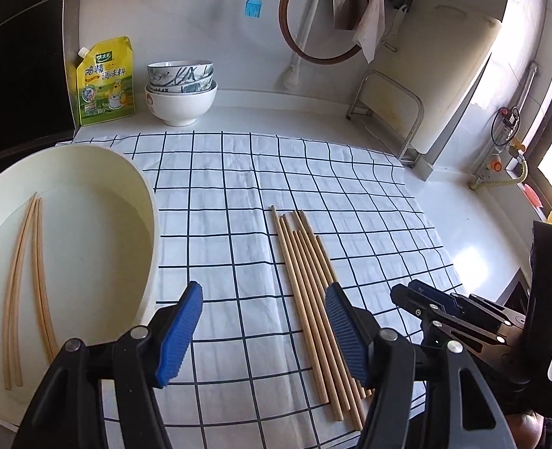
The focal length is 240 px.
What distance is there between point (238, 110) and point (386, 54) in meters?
0.396

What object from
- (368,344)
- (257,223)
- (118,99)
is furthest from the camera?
(118,99)

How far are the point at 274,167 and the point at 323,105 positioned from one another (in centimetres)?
31.7

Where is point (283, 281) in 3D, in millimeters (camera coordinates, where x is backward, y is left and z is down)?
(-250, -8, 60)

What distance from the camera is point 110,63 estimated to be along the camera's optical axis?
31.1cm

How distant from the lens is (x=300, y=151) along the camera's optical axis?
40.0cm

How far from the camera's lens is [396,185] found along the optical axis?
435 millimetres

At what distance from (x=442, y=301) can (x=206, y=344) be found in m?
0.209

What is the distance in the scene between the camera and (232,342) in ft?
0.638

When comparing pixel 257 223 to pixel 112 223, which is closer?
pixel 112 223

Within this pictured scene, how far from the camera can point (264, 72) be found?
463mm

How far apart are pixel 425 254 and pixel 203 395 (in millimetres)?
353

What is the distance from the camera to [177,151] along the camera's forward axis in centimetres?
33.8

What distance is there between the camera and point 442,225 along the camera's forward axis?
0.399 m

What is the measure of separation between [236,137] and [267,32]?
0.262 meters

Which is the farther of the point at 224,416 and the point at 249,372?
the point at 249,372

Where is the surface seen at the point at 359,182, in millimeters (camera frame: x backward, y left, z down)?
(-406, -148, -74)

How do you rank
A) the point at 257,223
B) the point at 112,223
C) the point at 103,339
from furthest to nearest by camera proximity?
the point at 257,223, the point at 112,223, the point at 103,339

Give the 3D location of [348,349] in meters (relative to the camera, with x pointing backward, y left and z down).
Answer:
(-0.081, -0.028, 0.048)

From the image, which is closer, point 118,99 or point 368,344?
point 368,344

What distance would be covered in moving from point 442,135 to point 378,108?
0.171 metres

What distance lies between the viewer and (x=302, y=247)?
0.919 feet

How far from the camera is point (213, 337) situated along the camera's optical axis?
0.635 feet
